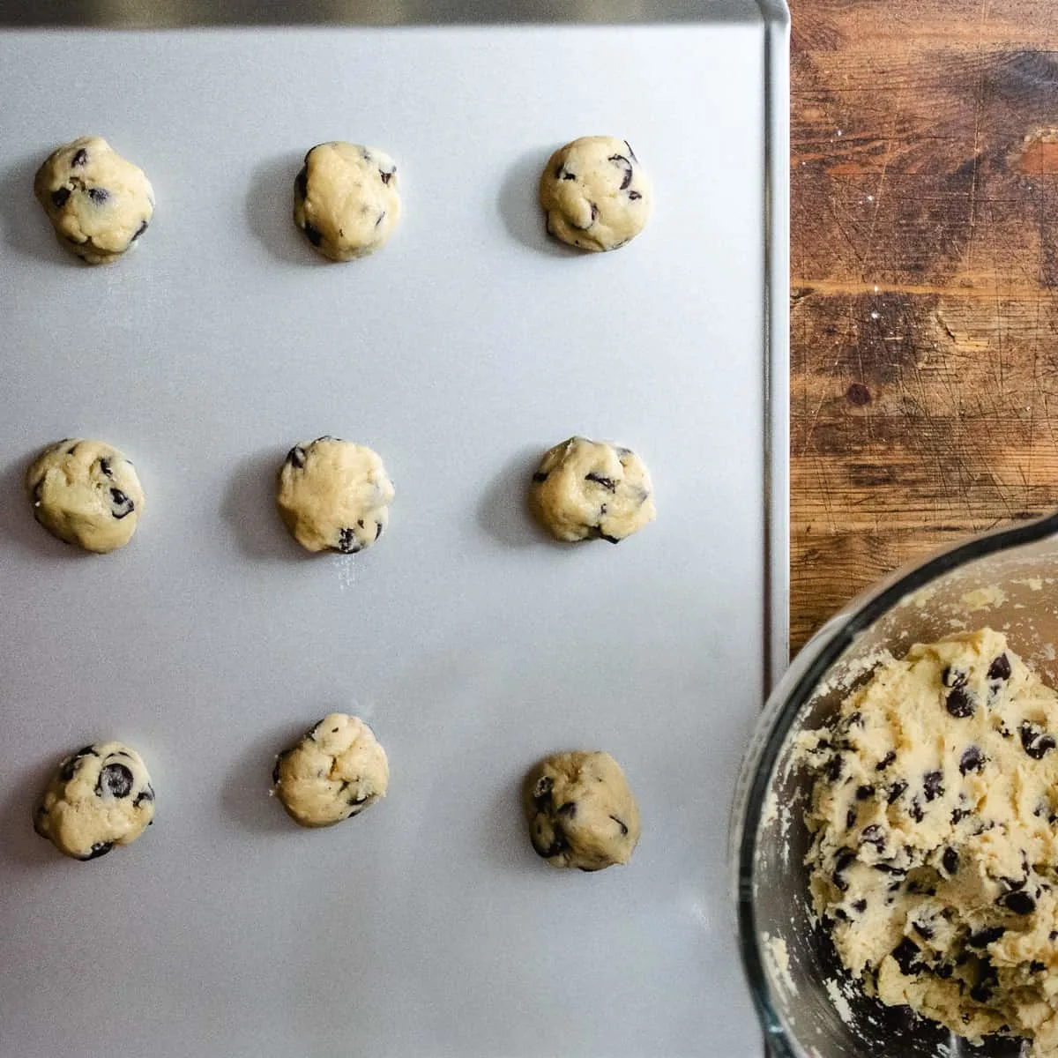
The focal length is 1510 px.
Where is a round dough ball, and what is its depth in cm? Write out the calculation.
Position in the image: (94, 199)
Opposite edges: (59, 147), (127, 249)
Span in the image = sqrt((127 - 59)^2 + (249 - 147)^2) = 123 px
True span ≈ 4.0 cm
Distance from the camera = focal length * true span / span in the image = 1510 * 4.0 / 123 = 49.1 cm
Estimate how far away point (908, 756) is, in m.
0.458
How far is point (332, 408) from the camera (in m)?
0.508
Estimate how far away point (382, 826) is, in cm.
51.1
